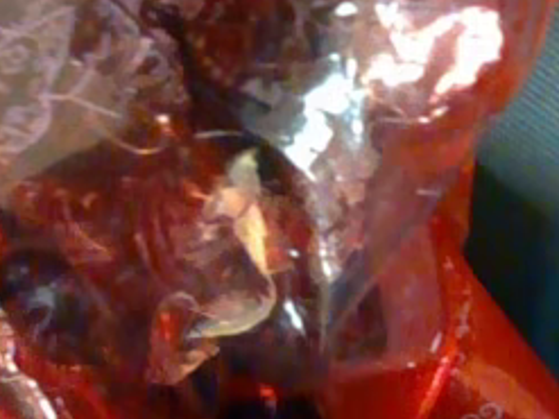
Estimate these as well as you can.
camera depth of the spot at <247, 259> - 79 millimetres
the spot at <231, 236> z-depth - 78 millimetres
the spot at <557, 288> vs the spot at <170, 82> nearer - the spot at <170, 82>
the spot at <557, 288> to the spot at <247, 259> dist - 57 millimetres
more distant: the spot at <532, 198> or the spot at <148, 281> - the spot at <532, 198>
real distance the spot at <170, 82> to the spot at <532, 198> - 59 millimetres
